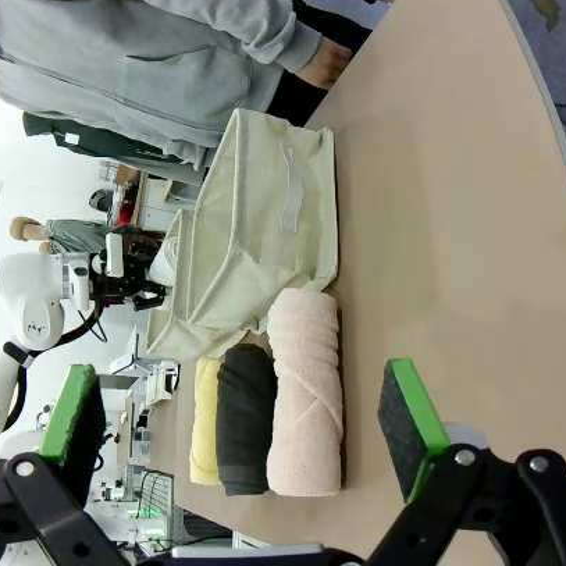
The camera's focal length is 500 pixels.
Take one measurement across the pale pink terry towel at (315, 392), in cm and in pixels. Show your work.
Real size ≈ 6.5 cm
Edges: (278, 392), (341, 392)
Size in the image = 341 − 278 = 63 px
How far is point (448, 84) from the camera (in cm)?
43.2
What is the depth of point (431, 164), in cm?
44.1
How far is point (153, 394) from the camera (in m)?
2.680
